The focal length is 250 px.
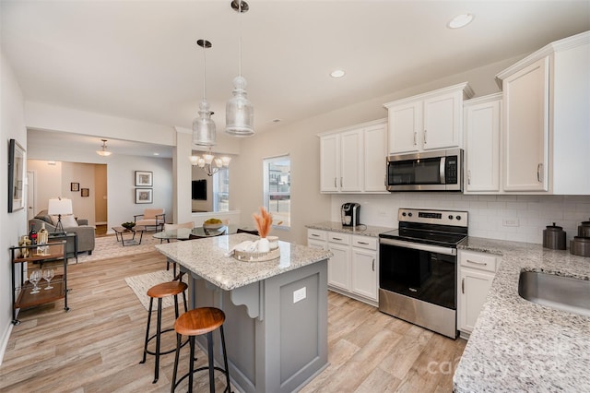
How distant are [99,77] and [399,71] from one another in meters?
3.43

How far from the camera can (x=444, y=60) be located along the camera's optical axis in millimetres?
2574

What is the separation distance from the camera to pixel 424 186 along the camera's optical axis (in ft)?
9.09

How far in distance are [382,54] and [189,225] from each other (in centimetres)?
411

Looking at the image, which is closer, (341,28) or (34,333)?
(341,28)

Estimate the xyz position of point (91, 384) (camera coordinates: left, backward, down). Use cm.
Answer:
(152, -190, 141)

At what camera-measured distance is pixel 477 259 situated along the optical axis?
2.29m

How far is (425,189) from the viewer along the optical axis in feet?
9.04

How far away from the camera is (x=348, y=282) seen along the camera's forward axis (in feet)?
10.8

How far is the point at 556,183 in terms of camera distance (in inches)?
73.9

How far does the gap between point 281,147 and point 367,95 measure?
209 centimetres

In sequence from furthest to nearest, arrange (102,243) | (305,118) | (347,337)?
(102,243)
(305,118)
(347,337)

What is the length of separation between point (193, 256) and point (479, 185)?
2.70 metres

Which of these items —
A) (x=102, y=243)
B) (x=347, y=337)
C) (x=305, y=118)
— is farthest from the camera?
(x=102, y=243)

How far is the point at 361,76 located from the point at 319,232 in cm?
209

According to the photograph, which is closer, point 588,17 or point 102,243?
point 588,17

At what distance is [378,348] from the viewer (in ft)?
7.63

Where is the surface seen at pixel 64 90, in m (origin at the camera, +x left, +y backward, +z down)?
(3.03, -3.33, -1.39)

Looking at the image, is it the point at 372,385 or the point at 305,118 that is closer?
the point at 372,385

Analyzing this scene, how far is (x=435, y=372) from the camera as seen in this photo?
201 centimetres

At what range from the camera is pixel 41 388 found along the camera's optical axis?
1854 mm

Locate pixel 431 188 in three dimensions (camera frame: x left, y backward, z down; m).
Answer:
(-1.47, -2.71, -0.08)

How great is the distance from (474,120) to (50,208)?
5.97m
